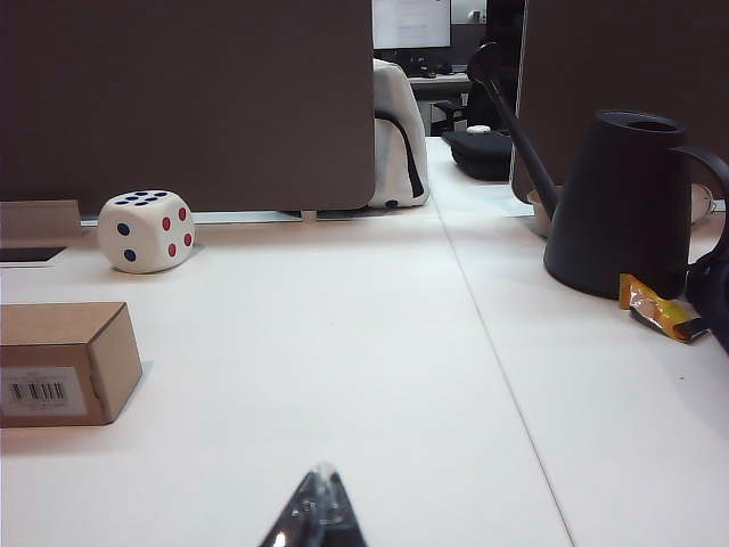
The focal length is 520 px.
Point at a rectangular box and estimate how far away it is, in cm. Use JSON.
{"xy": [70, 356], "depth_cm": 34.9}
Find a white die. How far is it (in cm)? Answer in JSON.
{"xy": [145, 225], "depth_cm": 59.0}
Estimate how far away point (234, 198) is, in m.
0.761
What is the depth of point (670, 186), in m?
0.489
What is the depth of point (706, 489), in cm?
30.6
